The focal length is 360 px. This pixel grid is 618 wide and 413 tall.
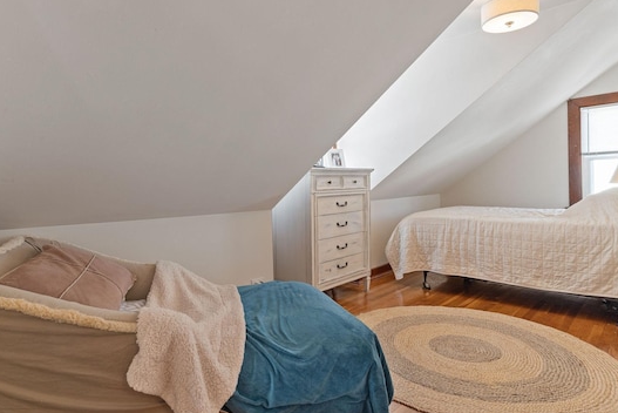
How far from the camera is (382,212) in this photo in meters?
4.10

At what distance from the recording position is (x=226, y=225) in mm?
2528

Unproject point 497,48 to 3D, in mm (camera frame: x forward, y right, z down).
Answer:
(2750, 1414, -1191)

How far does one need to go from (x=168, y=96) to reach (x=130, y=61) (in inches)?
8.8

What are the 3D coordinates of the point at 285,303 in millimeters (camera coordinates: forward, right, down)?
(1668, -112, 443)

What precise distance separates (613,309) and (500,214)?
1.02 m

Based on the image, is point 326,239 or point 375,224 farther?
point 375,224

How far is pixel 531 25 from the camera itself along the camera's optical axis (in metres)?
2.57

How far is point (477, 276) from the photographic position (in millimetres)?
3128

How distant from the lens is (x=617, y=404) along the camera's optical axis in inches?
66.7

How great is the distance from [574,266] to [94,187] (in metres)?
3.13

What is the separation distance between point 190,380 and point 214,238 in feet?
4.73

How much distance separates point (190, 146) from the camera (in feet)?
5.52

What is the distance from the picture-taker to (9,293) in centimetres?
95

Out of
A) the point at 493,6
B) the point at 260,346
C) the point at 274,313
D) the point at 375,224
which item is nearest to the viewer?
the point at 260,346

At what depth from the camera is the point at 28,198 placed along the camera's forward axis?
149cm

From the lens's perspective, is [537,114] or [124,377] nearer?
[124,377]

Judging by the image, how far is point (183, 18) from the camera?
1.10 meters

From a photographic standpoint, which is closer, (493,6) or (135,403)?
(135,403)

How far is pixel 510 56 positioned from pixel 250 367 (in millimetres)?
2791

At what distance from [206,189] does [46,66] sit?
1.15m

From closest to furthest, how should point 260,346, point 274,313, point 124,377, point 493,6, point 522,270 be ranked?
point 124,377 < point 260,346 < point 274,313 < point 493,6 < point 522,270

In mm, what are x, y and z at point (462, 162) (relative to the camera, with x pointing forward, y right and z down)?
(4347, 1802, -526)
